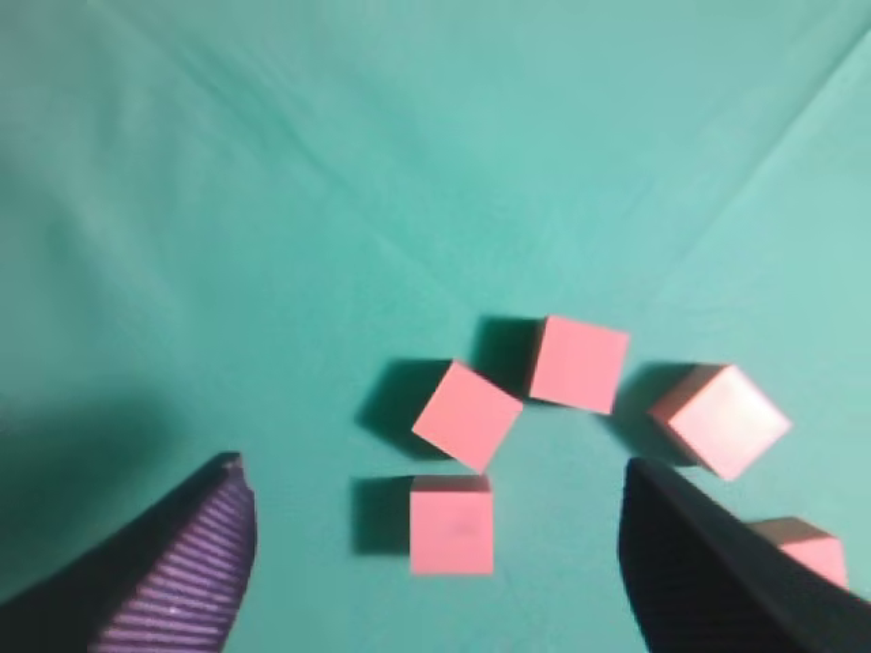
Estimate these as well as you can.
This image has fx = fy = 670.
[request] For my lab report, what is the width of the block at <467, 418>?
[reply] Approximately 2.9 cm.
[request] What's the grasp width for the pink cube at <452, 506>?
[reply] Approximately 2.9 cm.
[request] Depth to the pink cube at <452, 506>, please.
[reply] Approximately 23.9 cm.
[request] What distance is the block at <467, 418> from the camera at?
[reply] Approximately 24.1 cm.
